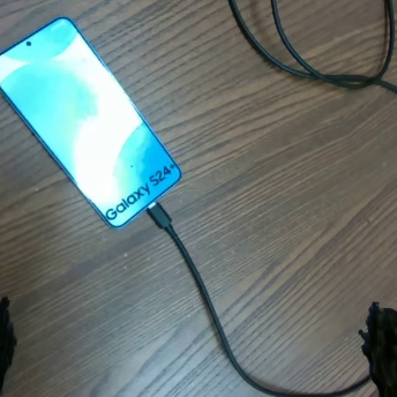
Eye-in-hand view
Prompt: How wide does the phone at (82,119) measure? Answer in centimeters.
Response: roughly 7.5 cm

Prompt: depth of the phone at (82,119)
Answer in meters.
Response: About 0.290 m from the camera.

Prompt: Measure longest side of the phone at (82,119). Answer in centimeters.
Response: That's around 15.6 cm.

